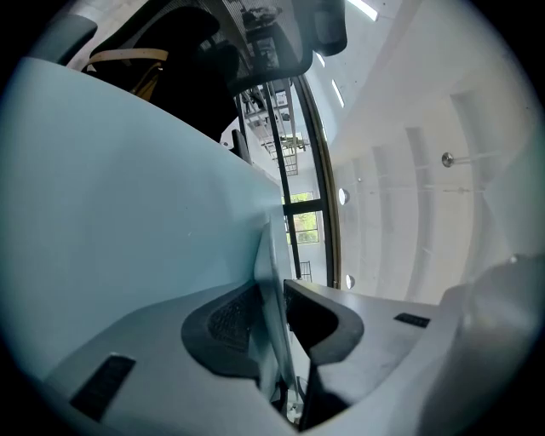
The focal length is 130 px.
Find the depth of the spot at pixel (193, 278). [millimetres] Around 79 mm.
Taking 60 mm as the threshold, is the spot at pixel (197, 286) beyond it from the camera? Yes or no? Yes.
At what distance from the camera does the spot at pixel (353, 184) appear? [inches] Around 164.3 in.
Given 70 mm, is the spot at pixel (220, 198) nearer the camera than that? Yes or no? No.
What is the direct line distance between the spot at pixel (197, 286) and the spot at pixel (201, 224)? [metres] Around 0.050 m.
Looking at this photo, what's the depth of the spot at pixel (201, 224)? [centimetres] Around 9.5 cm.
